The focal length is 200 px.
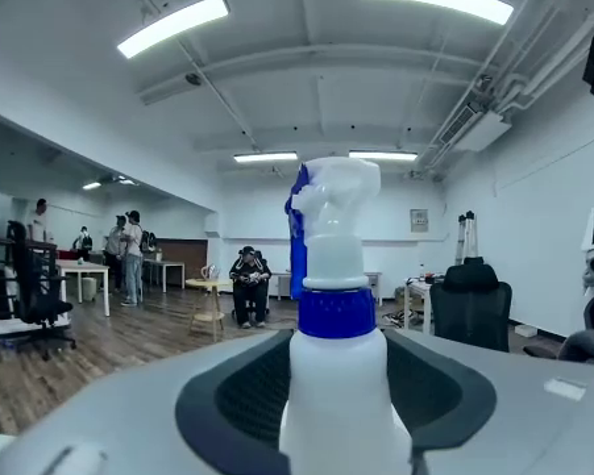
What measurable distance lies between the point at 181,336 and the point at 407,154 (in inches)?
165.71

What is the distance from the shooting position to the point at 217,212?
4904 millimetres

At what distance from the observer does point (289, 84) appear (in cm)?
245.8

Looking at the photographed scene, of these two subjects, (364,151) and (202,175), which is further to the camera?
(202,175)

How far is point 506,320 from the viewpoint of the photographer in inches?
26.63

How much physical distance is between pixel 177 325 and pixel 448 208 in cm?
554.5

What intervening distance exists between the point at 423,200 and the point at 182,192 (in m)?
5.249

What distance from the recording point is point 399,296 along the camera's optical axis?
3.746 meters

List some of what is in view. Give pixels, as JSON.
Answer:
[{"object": "spray bottle", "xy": [336, 429]}]

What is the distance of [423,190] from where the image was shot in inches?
157.67

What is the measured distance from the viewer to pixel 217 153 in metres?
3.996

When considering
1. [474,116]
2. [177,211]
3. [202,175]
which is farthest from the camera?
[177,211]

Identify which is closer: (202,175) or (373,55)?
(373,55)

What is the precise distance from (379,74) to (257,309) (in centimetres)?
361.9

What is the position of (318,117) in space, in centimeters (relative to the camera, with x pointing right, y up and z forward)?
(29.9, 205.3, 308.6)

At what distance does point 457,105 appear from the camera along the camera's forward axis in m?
1.652

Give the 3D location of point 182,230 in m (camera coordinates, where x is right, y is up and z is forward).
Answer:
(-3.062, 0.165, 5.123)

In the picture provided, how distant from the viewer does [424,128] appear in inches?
109.40
